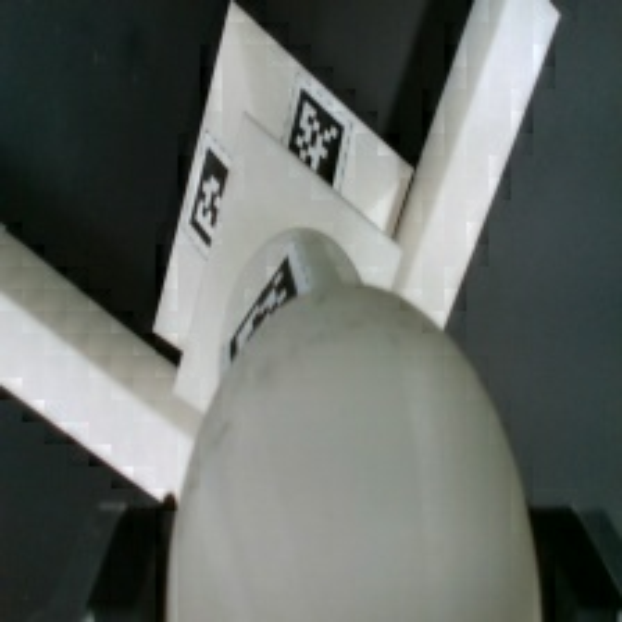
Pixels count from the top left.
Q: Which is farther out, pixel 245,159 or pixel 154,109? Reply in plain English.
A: From the camera's viewpoint, the farther of pixel 245,159 and pixel 154,109 is pixel 154,109.
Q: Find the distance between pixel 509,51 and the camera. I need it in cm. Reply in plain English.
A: The distance between the camera and pixel 509,51 comes out to 16.3 cm.
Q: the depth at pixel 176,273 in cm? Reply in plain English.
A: The camera is separated from pixel 176,273 by 18.3 cm.
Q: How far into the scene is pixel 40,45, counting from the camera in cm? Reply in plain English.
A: From the lens, pixel 40,45 is about 17.4 cm away.
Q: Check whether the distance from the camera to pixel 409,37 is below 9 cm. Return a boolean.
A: false
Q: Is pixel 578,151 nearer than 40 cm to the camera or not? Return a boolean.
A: true
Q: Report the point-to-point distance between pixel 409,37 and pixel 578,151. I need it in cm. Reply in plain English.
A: The real-world distance between pixel 409,37 and pixel 578,151 is approximately 8.7 cm.
